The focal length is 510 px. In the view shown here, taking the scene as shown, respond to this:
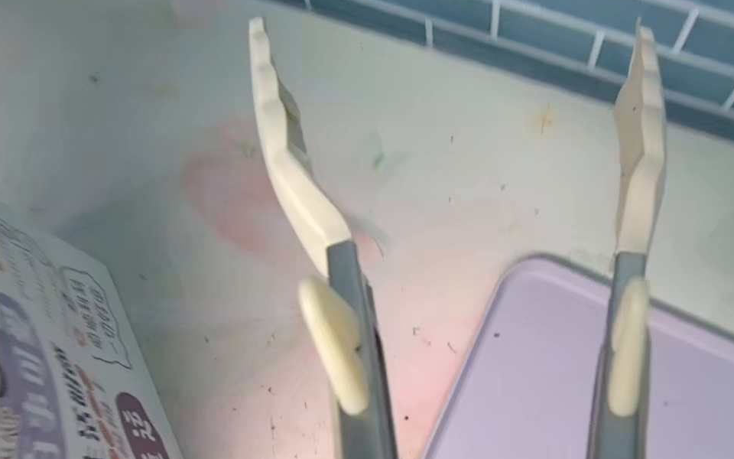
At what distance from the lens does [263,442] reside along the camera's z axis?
0.380 meters

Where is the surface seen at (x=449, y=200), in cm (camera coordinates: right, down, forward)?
(7.3, -2.1, 44.6)

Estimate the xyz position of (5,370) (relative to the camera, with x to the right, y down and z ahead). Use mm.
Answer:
(-161, 64, 274)

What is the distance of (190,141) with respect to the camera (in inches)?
20.10

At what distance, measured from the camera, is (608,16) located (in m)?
0.429

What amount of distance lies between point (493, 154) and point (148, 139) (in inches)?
11.64

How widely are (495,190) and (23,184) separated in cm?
38.9

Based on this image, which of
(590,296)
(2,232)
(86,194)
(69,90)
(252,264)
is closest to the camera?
(2,232)

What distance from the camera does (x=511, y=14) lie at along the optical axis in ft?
1.557

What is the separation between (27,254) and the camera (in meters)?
0.358

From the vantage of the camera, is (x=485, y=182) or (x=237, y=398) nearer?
(x=237, y=398)

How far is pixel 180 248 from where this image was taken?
463 millimetres

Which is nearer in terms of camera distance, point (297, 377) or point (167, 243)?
point (297, 377)

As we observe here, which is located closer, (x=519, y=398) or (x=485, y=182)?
(x=519, y=398)

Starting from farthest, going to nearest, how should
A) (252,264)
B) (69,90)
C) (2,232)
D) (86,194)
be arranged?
(69,90) → (86,194) → (252,264) → (2,232)

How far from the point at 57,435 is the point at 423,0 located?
0.421m

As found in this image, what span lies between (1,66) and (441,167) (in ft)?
1.313

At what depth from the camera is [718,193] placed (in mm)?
411

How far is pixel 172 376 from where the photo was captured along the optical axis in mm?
414

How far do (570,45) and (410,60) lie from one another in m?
0.146

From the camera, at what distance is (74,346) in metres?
0.346

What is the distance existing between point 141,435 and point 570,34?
441mm

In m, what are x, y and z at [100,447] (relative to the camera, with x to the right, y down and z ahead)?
(-0.142, 0.114, 0.307)
